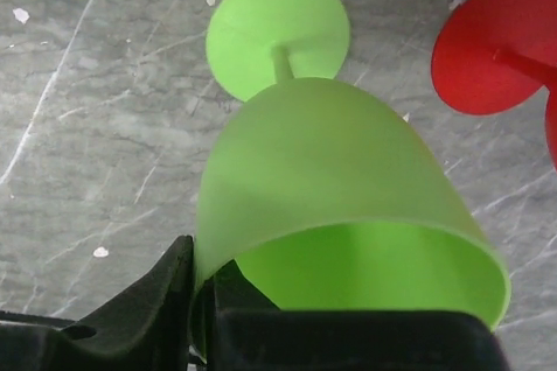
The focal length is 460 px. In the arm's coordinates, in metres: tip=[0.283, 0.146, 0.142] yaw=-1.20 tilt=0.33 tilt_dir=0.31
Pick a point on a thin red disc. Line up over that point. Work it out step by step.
Thin red disc: pixel (520, 16)
Spot straight below the gripper: (209, 98)
Offset right in the image ~ 0.168 m
Offset up in the image ~ 0.045 m
Image right, in the arm's axes = (cos(yaw), sin(yaw)) = (cos(-1.20), sin(-1.20)) = (0.362, -0.932)
Image up, in the arm's axes = (-sin(yaw), cos(yaw)) = (0.932, 0.362)
Move = offset right * image right + offset up * image up = 0.168 * (0.362, -0.932) + 0.045 * (0.932, 0.362) = (0.103, -0.140) m
Goal = tip + move = (0.283, 0.146) + (0.103, -0.140) = (0.386, 0.006) m
Distance to move = sqrt(0.103**2 + (-0.140)**2) = 0.174 m
Lined up before moving (within 0.02 m)? 0.174 >= 0.02, so no
